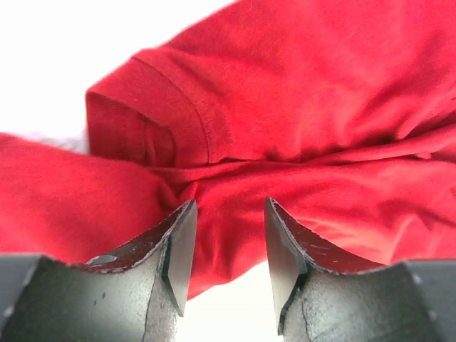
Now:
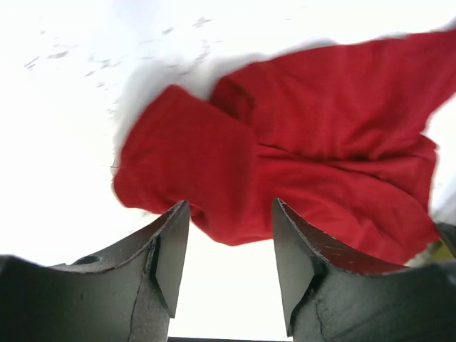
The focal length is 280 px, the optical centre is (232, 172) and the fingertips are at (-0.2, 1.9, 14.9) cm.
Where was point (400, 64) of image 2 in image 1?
out of view
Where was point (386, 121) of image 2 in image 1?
[416, 80]
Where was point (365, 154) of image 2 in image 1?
[388, 132]
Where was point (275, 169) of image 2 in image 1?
[235, 191]
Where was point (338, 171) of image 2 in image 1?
[347, 165]
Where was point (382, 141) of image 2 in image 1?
[415, 109]
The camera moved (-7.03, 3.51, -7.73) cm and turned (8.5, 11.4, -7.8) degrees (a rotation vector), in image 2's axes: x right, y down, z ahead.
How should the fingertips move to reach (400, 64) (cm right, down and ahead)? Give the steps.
Same point in image 1: out of view, so can't triangulate
Estimated depth ≈ 26.1 cm
Right of the camera ≈ 16.0 cm
Down from the camera ≈ -10.2 cm
From the fingertips = (right, down, depth) − fingertips = (16.0, -10.2, 26.1) − (-0.2, 1.9, 14.9) = (16.2, -12.1, 11.2) cm
Would closing now pinch that exact spot? no
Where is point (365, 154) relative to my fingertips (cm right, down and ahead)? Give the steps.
Same point in image 1: (388, 132)
Lens distortion: small
Without the rotation = (388, 132) rotated by (-8.5, -11.4, 7.8) degrees = (322, 191)
Disparity in x = 322 − 365 = -43 px
Pixels from centre = 322 − 232 = 90 px
Depth = (focal length × move right − pixels from centre × move ahead) ÷ disparity = (280 × (-7.03) − 90 × (-7.73)) ÷ (-43) = (-1968.4 − (-695.7)) ÷ (-43) = -1272.7 ÷ (-43) = 29.6 cm
Right of the camera = (x − centre x) × depth ÷ focal length = (365 − 232) × 29.6 ÷ 280 = 14.1 cm
Down from the camera = (y − centre y) × depth ÷ focal length = (154 − 172) × 29.6 ÷ 280 = -1.9 cm
From the fingertips = (right, down, depth) − fingertips = (14.1, -1.9, 29.6) − (-0.2, 1.9, 14.9) = (14.3, -3.8, 14.7) cm
Would closing now pinch that exact spot? no
